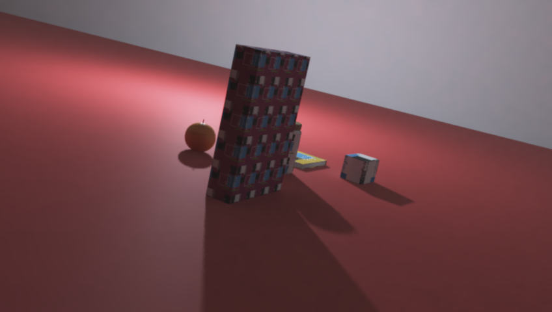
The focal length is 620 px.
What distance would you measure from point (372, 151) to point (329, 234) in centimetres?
101.3

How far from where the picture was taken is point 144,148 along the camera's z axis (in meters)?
1.44

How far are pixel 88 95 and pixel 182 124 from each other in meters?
0.36

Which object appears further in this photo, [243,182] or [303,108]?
[303,108]

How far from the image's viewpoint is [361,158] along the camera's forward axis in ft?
5.19

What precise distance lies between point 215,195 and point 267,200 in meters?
0.12

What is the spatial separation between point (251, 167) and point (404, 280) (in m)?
0.38

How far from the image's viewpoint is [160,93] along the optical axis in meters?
2.35

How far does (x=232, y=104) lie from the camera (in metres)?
1.14

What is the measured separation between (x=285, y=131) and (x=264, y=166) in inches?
3.56

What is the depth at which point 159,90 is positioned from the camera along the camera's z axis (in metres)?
2.43

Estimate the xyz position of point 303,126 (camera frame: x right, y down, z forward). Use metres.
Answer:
(0.102, -0.110, 2.309)

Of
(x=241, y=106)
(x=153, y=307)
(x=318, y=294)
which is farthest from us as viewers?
(x=241, y=106)

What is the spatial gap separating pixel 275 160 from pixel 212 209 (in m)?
0.22

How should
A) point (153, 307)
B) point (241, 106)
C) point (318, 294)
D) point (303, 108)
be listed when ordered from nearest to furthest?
point (153, 307)
point (318, 294)
point (241, 106)
point (303, 108)

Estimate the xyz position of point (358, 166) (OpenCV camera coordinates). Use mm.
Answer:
(207, 25, 1560)

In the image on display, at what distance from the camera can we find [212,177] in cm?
117.2

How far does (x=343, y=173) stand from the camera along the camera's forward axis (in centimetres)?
158.5

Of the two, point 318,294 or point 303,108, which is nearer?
point 318,294

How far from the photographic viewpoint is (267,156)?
1.24 meters

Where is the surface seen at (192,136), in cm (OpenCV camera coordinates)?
(-20.0, -4.8, 149.5)

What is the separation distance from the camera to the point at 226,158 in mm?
1155

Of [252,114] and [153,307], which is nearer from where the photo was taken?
[153,307]
